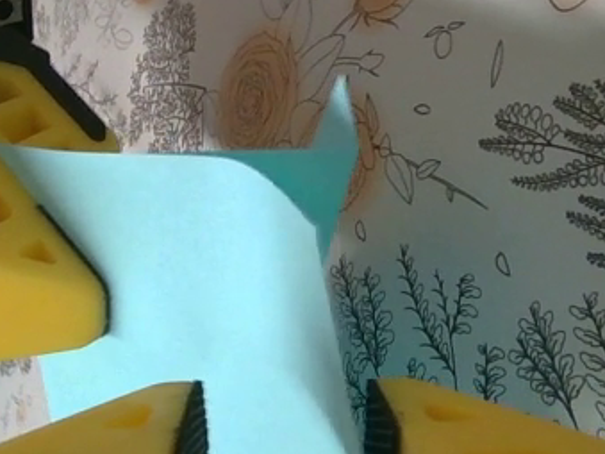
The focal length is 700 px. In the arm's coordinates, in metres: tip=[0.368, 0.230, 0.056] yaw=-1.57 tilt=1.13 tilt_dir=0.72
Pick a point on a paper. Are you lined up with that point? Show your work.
Paper: at (220, 254)
Going straight down, the gripper lands at: (496, 399)
Offset right in the image ≈ -0.013 m
Offset up in the image ≈ 0.022 m
Image right, in the arm's axes = (cos(yaw), sin(yaw)) = (cos(-1.57), sin(-1.57)) = (0.001, -1.000)
Image up, in the arm's axes = (-sin(yaw), cos(yaw)) = (1.000, 0.001)
Move = offset right × image right + offset up × image up = -0.013 × (0.001, -1.000) + 0.022 × (1.000, 0.001) = (0.022, 0.013) m
Target = tip + move = (0.368, 0.230) + (0.022, 0.013) = (0.390, 0.243) m
Distance to move = √(0.022² + 0.013²) = 0.026 m
Lined up (within 0.02 m)? 0.026 ≥ 0.02, so no
